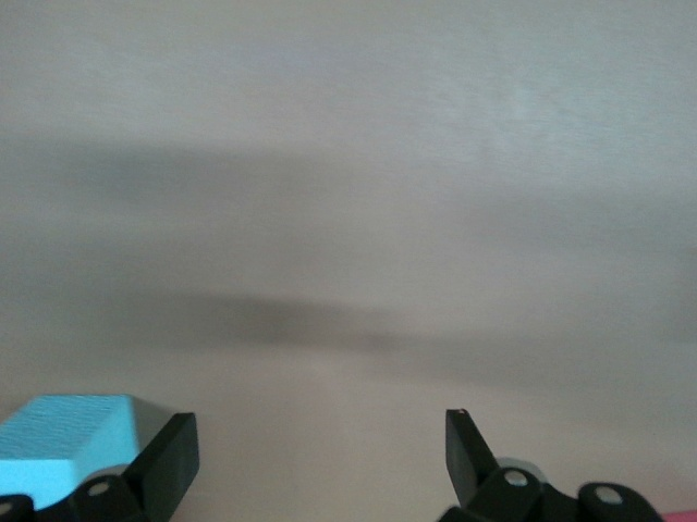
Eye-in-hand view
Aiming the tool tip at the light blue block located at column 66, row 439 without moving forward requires 0.14 metres left and 0.04 metres down.
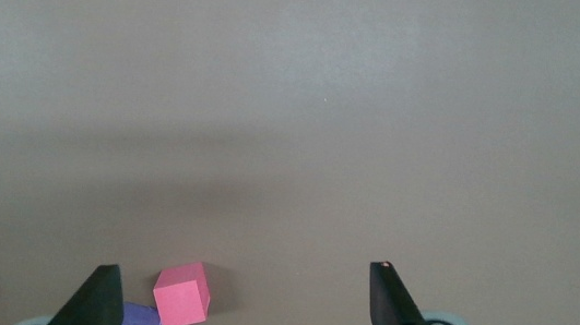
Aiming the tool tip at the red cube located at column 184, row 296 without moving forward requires 0.11 metres left and 0.22 metres down.
